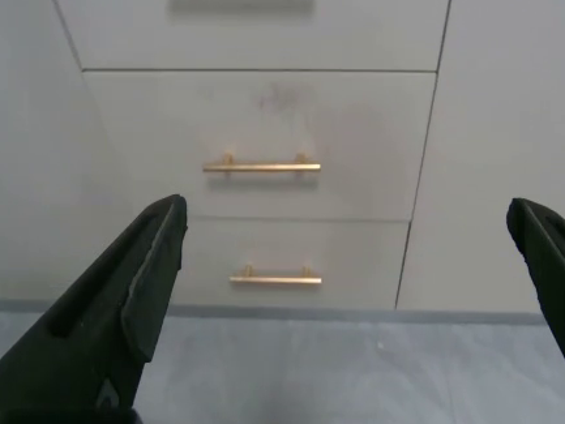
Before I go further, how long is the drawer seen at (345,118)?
37.3 centimetres
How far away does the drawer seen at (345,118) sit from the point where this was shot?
47.9 centimetres
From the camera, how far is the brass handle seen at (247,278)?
65.6 centimetres
